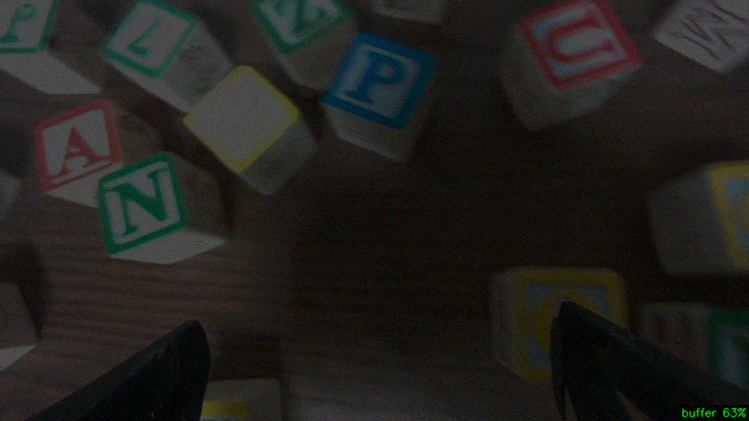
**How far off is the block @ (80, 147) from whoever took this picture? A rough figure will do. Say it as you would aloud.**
five inches

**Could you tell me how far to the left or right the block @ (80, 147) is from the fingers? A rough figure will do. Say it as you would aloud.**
four inches left

